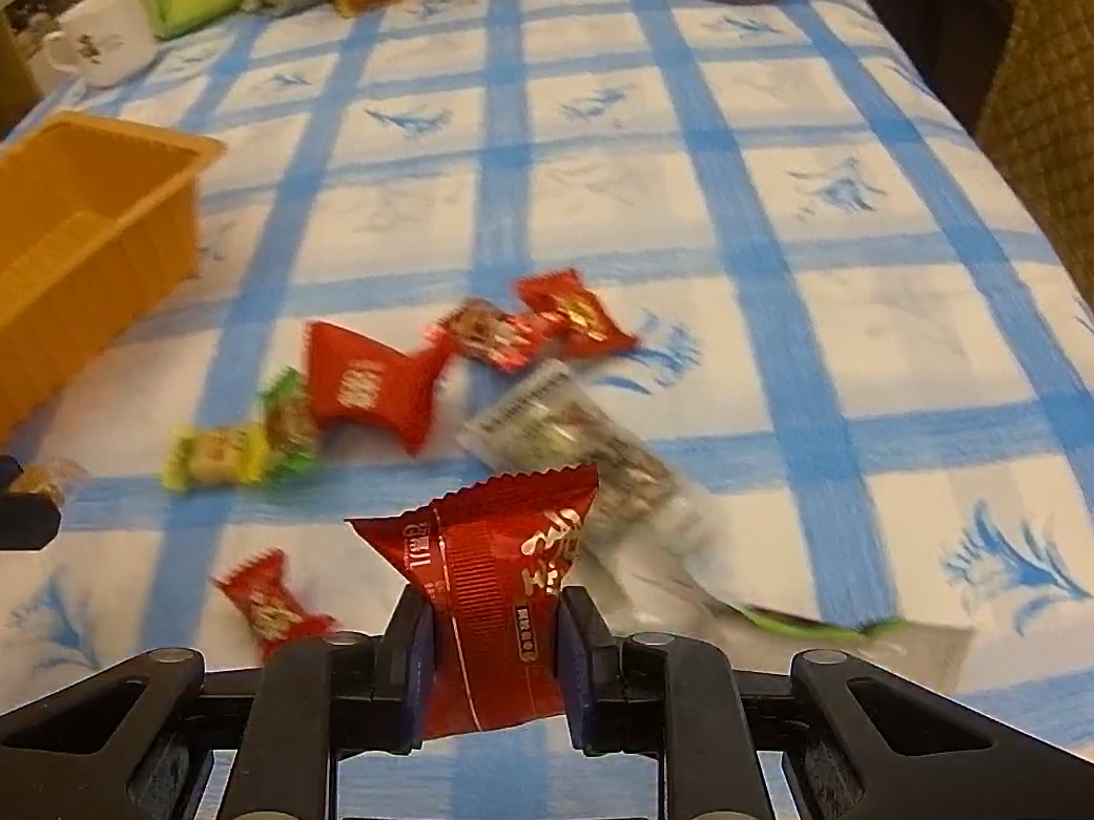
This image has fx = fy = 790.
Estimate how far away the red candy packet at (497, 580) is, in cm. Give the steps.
Physical size ≈ 4.3 cm
Edges: (470, 487), (538, 717)
Size in the image = √((538 − 470)² + (717 − 487)²) = 240 px
Distance from the camera = focal length × physical size / size in the image = 790 × 4.3 / 240 = 14.2 cm
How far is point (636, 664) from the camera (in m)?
0.097
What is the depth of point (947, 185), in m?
0.357
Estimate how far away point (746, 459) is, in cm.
27.0
